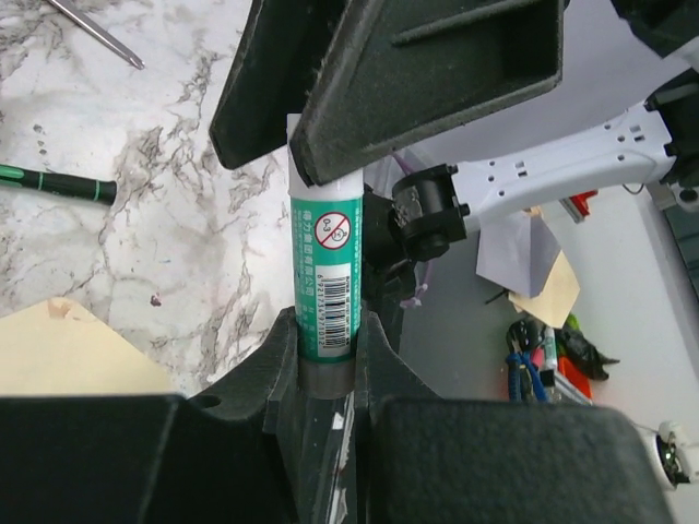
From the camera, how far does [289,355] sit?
10.3 centimetres

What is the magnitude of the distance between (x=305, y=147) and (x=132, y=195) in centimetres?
31.9

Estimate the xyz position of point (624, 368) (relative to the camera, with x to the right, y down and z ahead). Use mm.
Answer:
(1390, 519, 2174)

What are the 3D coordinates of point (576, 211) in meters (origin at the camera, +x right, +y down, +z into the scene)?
(0.722, -0.182, 1.378)

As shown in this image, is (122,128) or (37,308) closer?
(37,308)

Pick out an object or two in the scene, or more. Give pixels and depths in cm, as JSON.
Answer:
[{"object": "green glue stick", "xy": [326, 273], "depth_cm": 11.8}]

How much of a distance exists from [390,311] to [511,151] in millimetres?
401

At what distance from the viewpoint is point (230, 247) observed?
40.9cm

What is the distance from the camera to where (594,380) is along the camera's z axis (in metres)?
2.19

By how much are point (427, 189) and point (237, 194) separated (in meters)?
0.20

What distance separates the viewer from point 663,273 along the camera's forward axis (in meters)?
2.14

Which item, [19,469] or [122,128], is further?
[122,128]

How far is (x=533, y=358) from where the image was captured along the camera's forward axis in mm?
762

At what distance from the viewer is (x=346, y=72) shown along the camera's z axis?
9.1cm

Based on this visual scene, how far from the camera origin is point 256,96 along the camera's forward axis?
12.7 centimetres

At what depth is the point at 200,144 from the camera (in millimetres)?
425

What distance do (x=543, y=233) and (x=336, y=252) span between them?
0.82 m

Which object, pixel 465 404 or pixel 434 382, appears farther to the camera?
pixel 434 382
